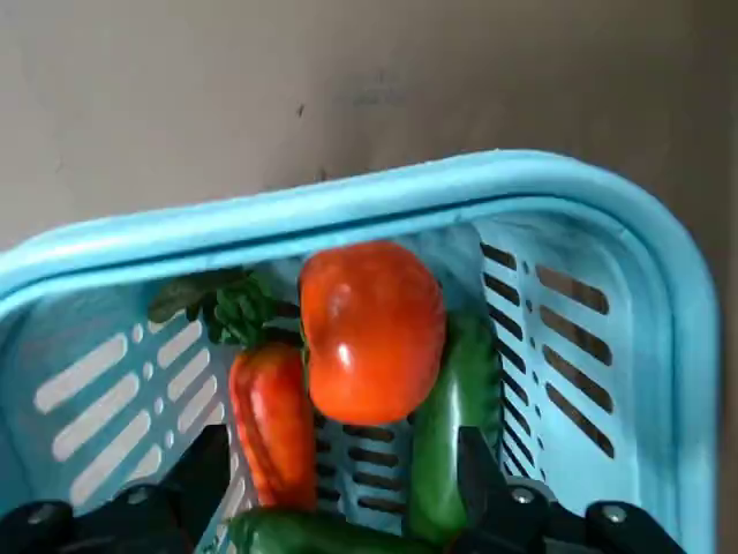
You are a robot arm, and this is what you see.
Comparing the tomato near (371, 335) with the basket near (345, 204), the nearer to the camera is the basket.
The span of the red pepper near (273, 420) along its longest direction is 3.6 inches.
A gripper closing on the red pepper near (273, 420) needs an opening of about 1.6 inches.
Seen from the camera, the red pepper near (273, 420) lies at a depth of 9.1 inches.
